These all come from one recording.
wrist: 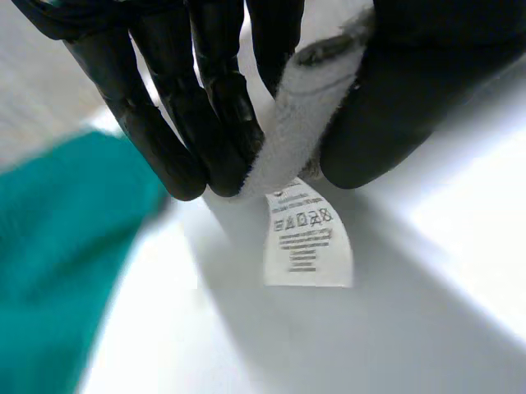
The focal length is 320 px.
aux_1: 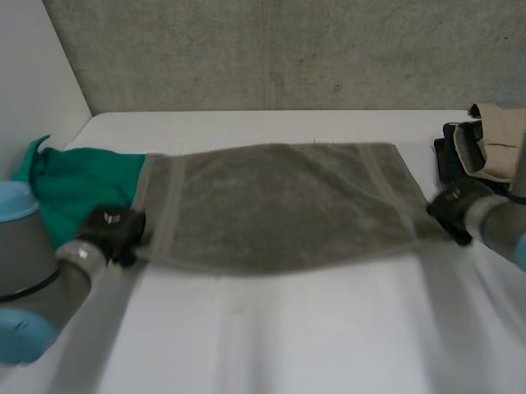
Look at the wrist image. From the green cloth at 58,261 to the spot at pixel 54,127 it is 53 cm.
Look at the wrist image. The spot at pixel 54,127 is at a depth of 63 cm.
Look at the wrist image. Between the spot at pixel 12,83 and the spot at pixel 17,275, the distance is 52 cm.
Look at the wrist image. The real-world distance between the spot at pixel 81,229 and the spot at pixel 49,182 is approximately 4 cm.
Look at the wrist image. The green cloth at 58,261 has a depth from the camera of 22 cm.
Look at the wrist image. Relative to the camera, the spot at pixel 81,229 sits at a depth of 22 cm.
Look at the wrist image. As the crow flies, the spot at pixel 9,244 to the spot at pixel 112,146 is 10 cm.
